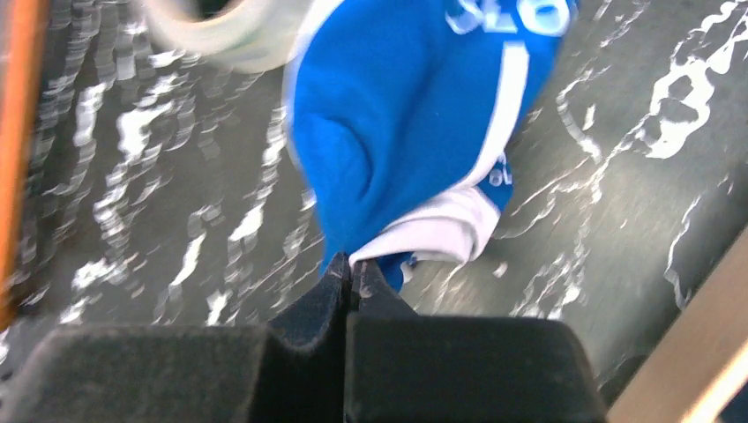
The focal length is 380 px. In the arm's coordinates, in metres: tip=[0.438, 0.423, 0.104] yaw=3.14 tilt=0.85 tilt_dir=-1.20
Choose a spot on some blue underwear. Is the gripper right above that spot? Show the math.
Blue underwear: at (397, 132)
Spot straight below the gripper: (414, 232)
Error right in the image ≈ 0.009 m (measured parallel to the ground, though from here the point appears left of the landing spot)
Error up in the image ≈ 0.052 m
Image right, in the arm's axes = (cos(yaw), sin(yaw)) = (cos(3.14), sin(3.14)) = (-1.000, 0.002)
Image up, in the arm's axes = (-sin(yaw), cos(yaw)) = (-0.002, -1.000)
Move = error right × image right + error up × image up = 0.009 × (-1.000, 0.002) + 0.052 × (-0.002, -1.000) = (-0.009, -0.052) m
Goal = tip + move = (0.438, 0.423) + (-0.009, -0.052) = (0.429, 0.371) m
Distance to move = √((-0.009)² + (-0.052)²) = 0.053 m
Lined up (within 0.02 m)? 0.053 ≥ 0.02, so no
